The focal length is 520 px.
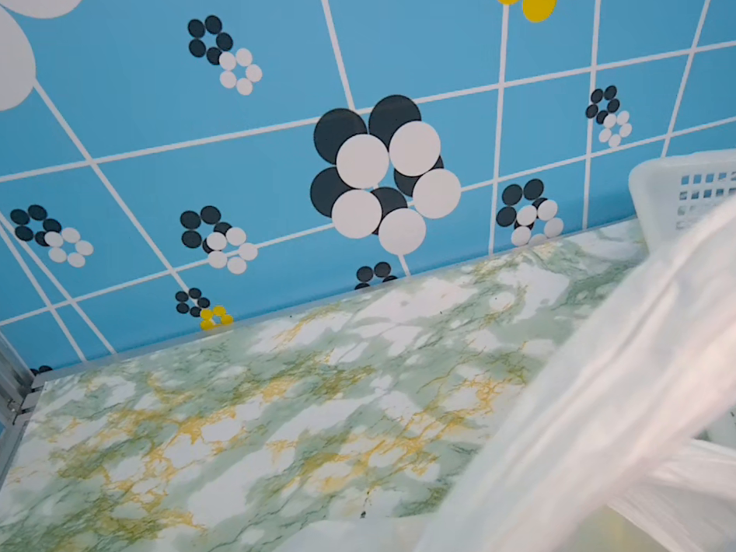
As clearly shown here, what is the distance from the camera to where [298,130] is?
1.724ft

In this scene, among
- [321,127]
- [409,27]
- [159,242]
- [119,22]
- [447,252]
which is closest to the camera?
[119,22]

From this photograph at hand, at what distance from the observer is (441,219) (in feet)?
1.961

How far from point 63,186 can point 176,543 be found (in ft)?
1.089

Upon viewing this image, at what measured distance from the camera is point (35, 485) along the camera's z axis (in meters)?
0.469

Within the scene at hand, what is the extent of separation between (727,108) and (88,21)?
2.130 feet

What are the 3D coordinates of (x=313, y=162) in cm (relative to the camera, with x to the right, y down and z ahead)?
(-5.3, -10.8, 54.4)

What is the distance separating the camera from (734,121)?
588 mm

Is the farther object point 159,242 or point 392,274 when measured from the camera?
point 392,274

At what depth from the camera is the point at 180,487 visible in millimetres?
435

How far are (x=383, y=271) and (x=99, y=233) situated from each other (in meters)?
0.305

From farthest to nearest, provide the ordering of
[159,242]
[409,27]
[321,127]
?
[159,242]
[321,127]
[409,27]

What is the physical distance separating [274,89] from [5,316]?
37.4cm

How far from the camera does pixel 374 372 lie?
0.489m

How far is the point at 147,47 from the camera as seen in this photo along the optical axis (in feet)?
1.541

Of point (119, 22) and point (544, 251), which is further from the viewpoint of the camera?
point (544, 251)

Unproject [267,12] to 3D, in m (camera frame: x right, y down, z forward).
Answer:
(-0.086, -0.214, 0.471)

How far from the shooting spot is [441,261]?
0.626 meters

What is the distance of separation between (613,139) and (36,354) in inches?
27.20

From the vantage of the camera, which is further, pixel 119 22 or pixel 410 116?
pixel 410 116

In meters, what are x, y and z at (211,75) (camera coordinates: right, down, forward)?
(-0.141, -0.170, 0.489)

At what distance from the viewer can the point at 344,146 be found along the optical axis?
1.773ft

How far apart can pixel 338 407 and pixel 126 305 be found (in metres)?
0.286
